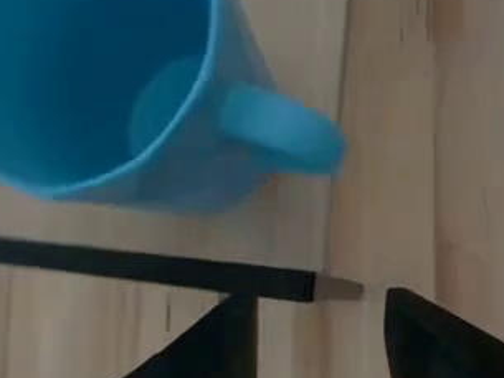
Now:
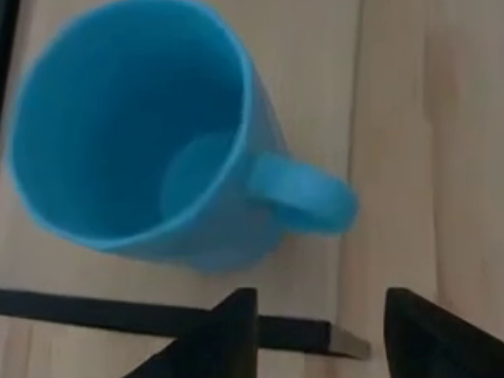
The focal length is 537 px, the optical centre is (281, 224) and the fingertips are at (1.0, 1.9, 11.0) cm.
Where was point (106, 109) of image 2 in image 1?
[55, 30]
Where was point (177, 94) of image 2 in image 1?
[141, 14]
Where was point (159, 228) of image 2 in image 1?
[112, 174]
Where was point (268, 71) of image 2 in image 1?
out of view
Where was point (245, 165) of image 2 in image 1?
[210, 102]
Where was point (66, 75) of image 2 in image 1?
out of view
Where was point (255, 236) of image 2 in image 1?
[232, 177]
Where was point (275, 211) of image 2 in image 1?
[254, 148]
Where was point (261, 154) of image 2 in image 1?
[233, 87]
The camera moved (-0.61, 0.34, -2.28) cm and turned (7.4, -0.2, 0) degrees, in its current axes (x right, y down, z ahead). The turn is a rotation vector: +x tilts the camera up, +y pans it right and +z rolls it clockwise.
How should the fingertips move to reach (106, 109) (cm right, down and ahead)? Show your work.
In image 1: (55, 30)
Lens distortion: small
Without the rotation = (55, 30) rotated by (-7.4, 0.2, 0) degrees = (65, 106)
Shift in x = 65 - 106 = -41 px
Pixels from centre = 65 - 281 = -216 px
Depth = (focal length × move right - pixels from centre × move ahead) / shift = (537 × (-0.61) - (-216) × (-2.28)) / (-41) = (-327.57 - 492.48) / (-41) = -820.05 / (-41) = 20.0 cm
Right of the camera = (x - centre x) × depth / focal length = (106 - 281) × 20.0 / 537 = -6.5 cm
Down from the camera = (y - centre y) × depth / focal length = (109 - 224) × 20.0 / 537 = -4.3 cm
Offset = (right, down, depth) - fingertips = (-6.5, -4.3, 20.0) - (1.0, 1.9, 11.0) = (-7.5, -6.2, 9.0) cm
Would closing now pinch that exact spot? no
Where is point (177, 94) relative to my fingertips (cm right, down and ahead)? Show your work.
In image 1: (141, 14)
Lens distortion: small
Without the rotation = (141, 14) rotated by (-7.4, 0.2, 0) degrees = (149, 91)
Shift in x = 149 - 177 = -28 px
Pixels from centre = 149 - 281 = -132 px
Depth = (focal length × move right - pixels from centre × move ahead) / shift = (537 × (-0.61) - (-132) × (-2.28)) / (-28) = (-327.57 - 300.96) / (-28) = -628.53 / (-28) = 22.4 cm
Right of the camera = (x - centre x) × depth / focal length = (177 - 281) × 22.4 / 537 = -4.3 cm
Down from the camera = (y - centre y) × depth / focal length = (94 - 224) × 22.4 / 537 = -5.4 cm
Offset = (right, down, depth) - fingertips = (-4.3, -5.4, 22.4) - (1.0, 1.9, 11.0) = (-5.3, -7.3, 11.4) cm
Would closing now pinch that exact spot? no
